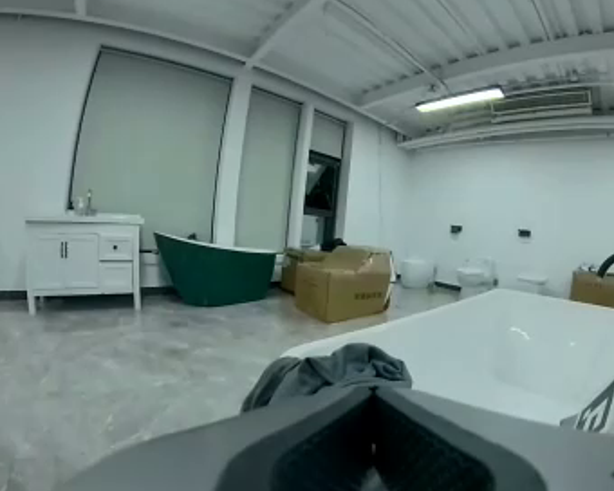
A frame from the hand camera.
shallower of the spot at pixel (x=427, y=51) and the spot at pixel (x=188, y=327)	The spot at pixel (x=188, y=327).
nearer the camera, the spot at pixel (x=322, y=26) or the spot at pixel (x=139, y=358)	The spot at pixel (x=139, y=358).
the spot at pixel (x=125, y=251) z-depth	2.20 m.
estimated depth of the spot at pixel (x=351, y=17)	2.11 m.
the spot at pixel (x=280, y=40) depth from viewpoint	2.62 m.
